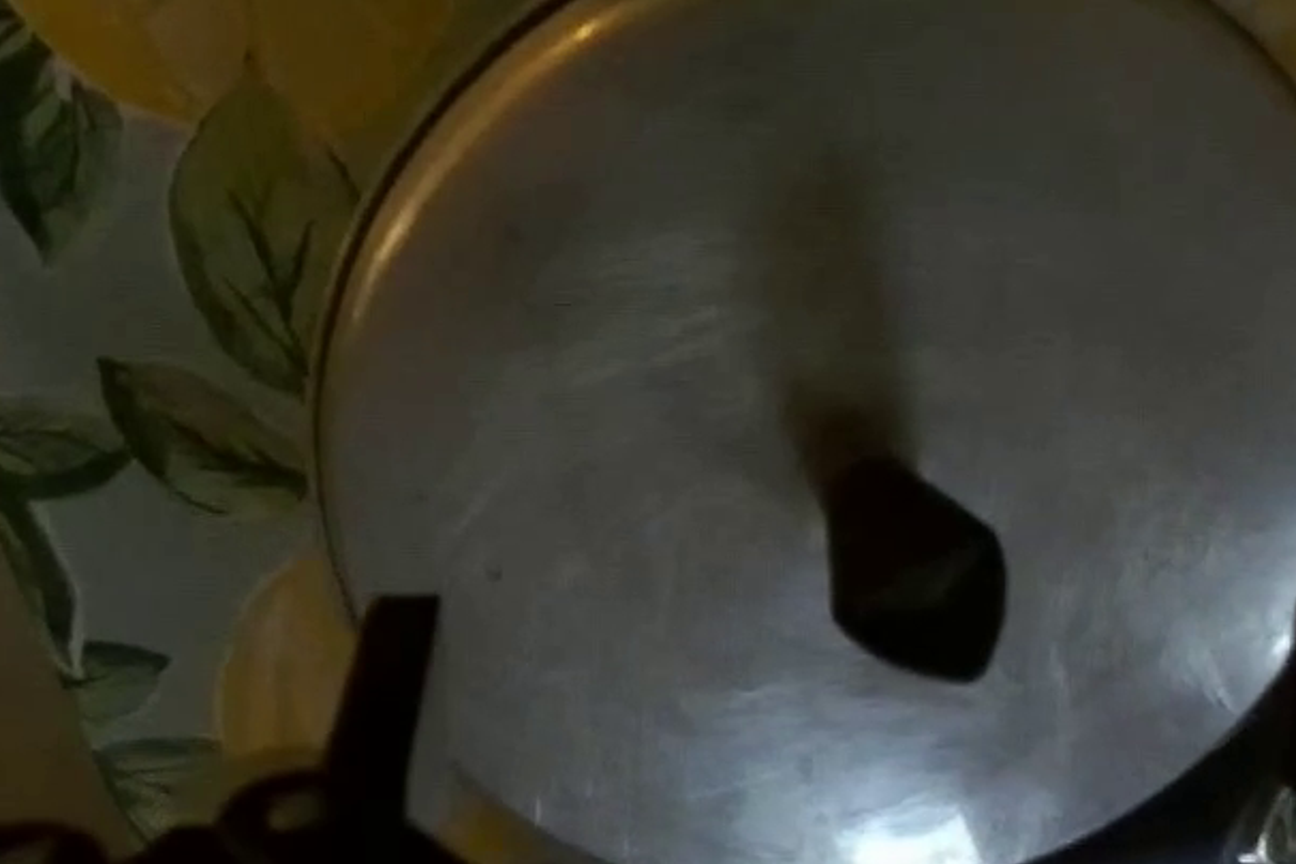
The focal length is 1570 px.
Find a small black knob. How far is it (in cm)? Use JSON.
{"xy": [918, 565], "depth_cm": 19.2}
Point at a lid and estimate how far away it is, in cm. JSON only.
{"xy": [871, 191], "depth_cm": 20.4}
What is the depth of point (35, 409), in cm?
28.5
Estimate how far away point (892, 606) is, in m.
0.19
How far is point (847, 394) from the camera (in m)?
0.21
